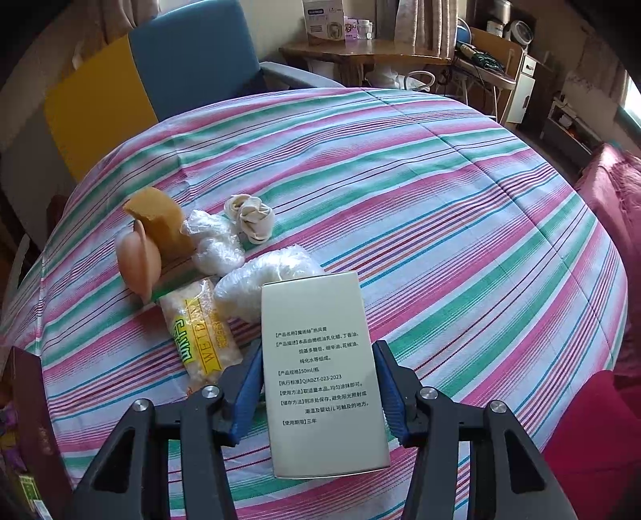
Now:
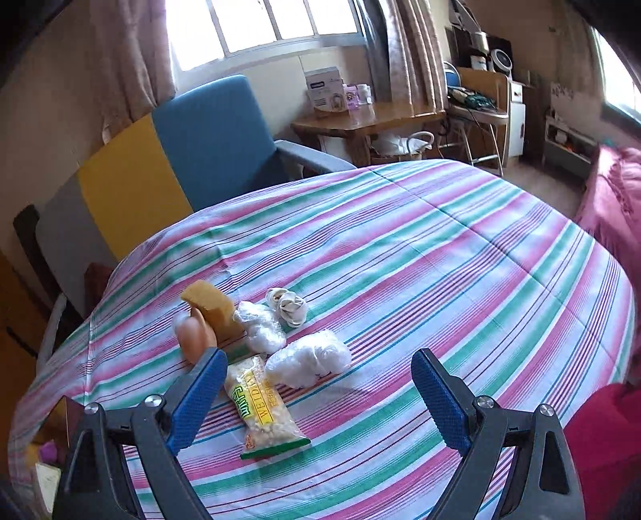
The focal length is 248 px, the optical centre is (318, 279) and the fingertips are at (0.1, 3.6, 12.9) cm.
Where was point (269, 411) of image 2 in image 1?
[216, 354]
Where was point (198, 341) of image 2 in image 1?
[138, 261]
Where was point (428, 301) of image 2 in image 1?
[427, 229]
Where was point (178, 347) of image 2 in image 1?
[120, 271]
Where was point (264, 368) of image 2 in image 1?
[212, 295]
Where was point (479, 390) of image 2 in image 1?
[483, 347]
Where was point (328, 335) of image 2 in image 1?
[299, 252]
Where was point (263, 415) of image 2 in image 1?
[207, 360]
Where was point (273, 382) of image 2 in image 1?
[224, 314]
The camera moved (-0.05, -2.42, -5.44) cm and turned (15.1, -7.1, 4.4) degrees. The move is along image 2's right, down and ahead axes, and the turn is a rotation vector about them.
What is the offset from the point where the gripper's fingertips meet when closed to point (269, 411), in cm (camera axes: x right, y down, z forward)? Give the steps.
Same point in image 1: (216, 354)
Lens distortion: too large to triangulate
Depth ~ 18.3 cm
Right of the camera ~ -4.2 cm
Down from the camera ~ 11.1 cm
Offset = (right, down, depth) - fingertips = (-4.2, 11.1, 18.3) - (0.1, 3.6, 12.9) = (-4.3, 7.5, 5.4) cm
Would closing now pinch that exact spot? no
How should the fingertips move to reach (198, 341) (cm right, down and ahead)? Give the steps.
Same point in image 1: (138, 261)
Lens distortion: too large to triangulate
Depth ~ 22.5 cm
Right of the camera ~ -12.2 cm
Down from the camera ~ 6.3 cm
Offset = (right, down, depth) - fingertips = (-12.2, 6.3, 22.5) - (0.1, 3.6, 12.9) = (-12.3, 2.7, 9.6) cm
Would closing now pinch that exact spot? no
